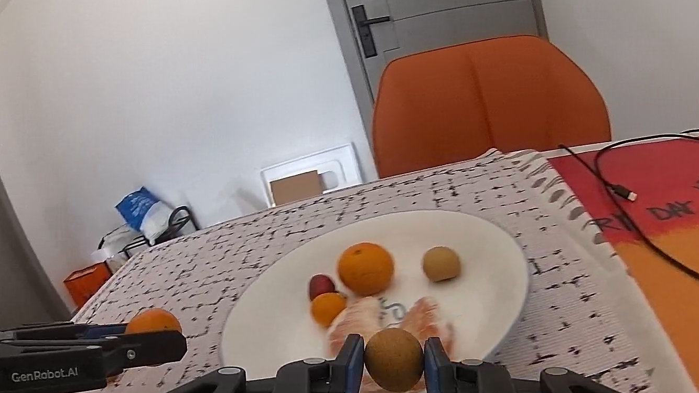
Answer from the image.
Would getting the tan round fruit seen at (392, 352) to the white plate seen at (270, 331) involve moving it closer to the camera or farther from the camera?
Answer: farther
As the camera sees it, how much left or right, up or down, and forward or back does the large orange seen at (366, 265) need to travel to get to the tan round fruit seen at (392, 352)? I need it in inches.
Answer: 0.8 right / 0.9 down / 6.0 back
Tell me if the large orange seen at (366, 265) is up or down from the white plate seen at (270, 331) in this photo.
Answer: up
To get to the tan round fruit seen at (392, 352), must the white plate seen at (270, 331) move right or left in the picture?
Answer: right
In camera terms, the target is the red fruit seen at (322, 284): what left/right, up/down and forward/back move should the white plate seen at (270, 331) make to get there? I need it in inches.
Answer: 1.4 right / 1.3 up / 0.9 forward
If the fingers spread to 3 inches, is the large orange seen at (366, 265) narrow enough for them? True or false?
Answer: True.
